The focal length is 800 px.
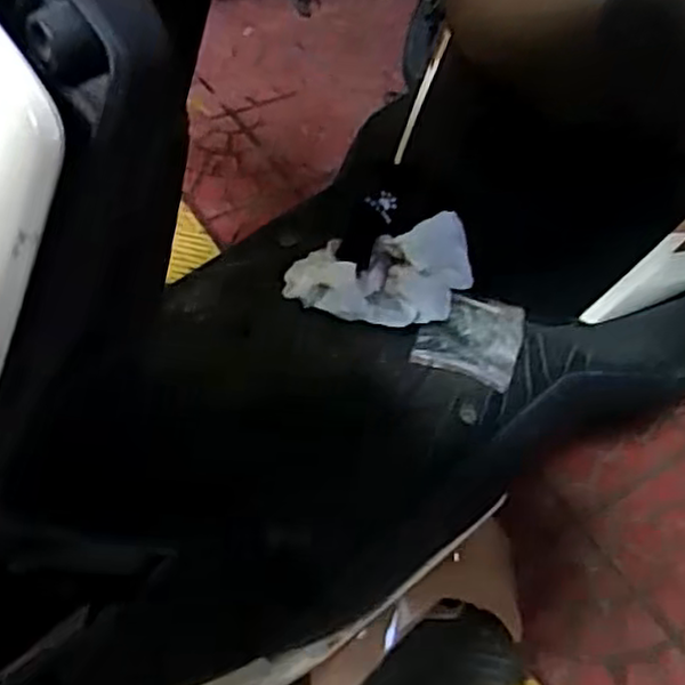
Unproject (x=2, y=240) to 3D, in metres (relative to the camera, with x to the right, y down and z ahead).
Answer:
(-0.079, -0.024, 0.183)

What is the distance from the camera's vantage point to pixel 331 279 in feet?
2.582

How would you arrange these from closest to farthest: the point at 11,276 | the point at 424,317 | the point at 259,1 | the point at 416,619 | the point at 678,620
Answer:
the point at 11,276 < the point at 424,317 < the point at 416,619 < the point at 678,620 < the point at 259,1

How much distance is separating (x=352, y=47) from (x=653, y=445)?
1.036m

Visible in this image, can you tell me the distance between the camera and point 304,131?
4.993 feet

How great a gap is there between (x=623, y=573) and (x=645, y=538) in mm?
64

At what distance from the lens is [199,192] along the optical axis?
4.519ft

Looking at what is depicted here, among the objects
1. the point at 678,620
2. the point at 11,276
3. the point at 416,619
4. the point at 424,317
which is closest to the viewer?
the point at 11,276

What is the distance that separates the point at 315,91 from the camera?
1644 millimetres

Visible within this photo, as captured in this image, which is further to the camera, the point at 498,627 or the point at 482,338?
the point at 498,627

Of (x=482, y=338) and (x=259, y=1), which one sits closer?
(x=482, y=338)

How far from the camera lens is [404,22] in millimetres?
1728

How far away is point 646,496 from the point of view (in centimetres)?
116.5

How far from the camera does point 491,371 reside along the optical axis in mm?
791

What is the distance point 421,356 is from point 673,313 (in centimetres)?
27.3

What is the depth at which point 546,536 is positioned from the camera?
1.117 m

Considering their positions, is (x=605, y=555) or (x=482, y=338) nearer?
(x=482, y=338)

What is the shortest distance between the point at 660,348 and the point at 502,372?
0.174 meters

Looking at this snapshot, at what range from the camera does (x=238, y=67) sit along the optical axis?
1751mm

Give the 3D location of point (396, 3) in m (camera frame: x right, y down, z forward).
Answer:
(0.119, -0.749, 1.781)

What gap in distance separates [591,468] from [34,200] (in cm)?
110.6

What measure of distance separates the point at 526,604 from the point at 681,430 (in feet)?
1.241

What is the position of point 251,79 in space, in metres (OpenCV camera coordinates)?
(-0.182, -0.526, 1.599)
